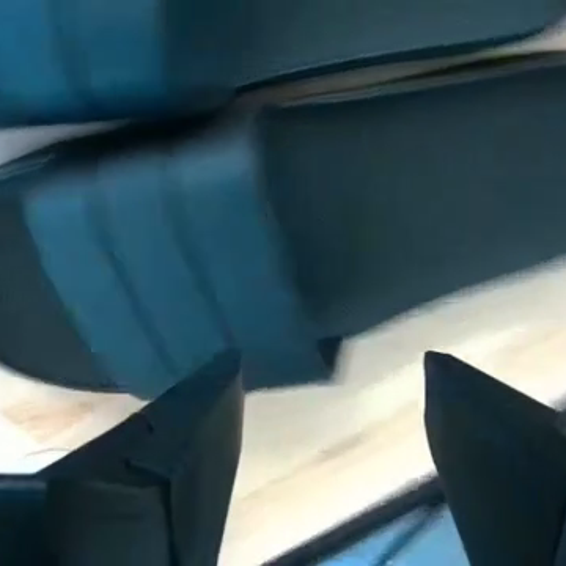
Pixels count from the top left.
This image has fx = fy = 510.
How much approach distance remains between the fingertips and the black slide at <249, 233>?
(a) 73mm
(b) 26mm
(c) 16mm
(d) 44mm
d
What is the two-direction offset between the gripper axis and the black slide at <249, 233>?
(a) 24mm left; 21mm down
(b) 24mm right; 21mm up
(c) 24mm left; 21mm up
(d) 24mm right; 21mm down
c
